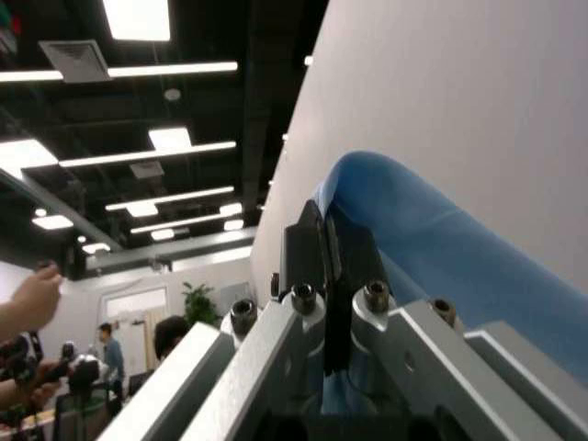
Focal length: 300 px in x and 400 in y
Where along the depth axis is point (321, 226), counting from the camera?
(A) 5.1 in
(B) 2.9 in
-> A
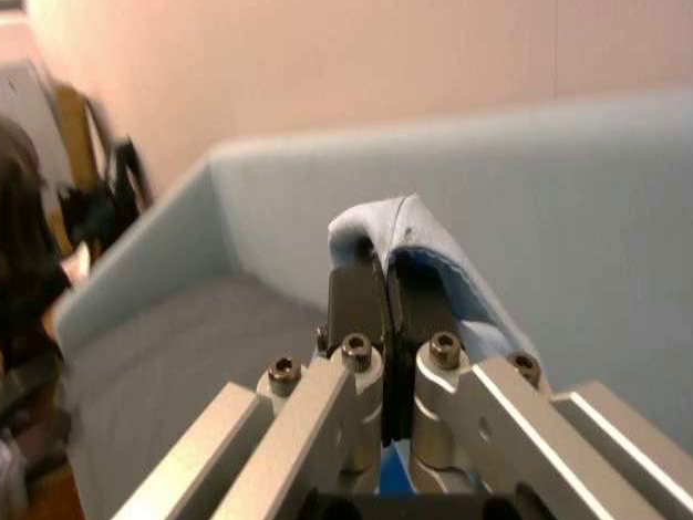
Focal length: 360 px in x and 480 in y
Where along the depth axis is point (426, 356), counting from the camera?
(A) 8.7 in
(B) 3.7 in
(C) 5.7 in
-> B
